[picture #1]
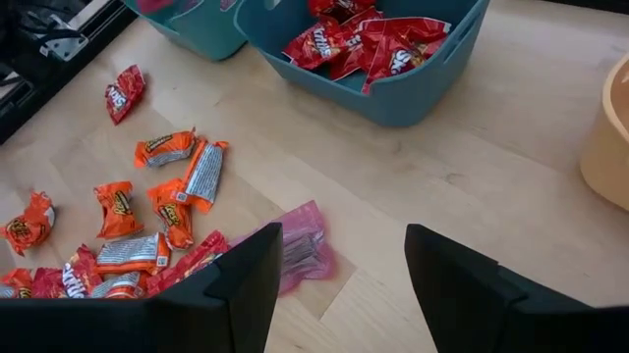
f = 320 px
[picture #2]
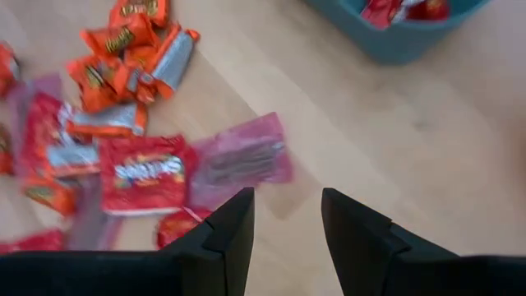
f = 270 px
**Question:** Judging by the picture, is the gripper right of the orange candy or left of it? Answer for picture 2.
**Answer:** Right

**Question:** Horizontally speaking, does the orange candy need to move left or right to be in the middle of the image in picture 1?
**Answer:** Right

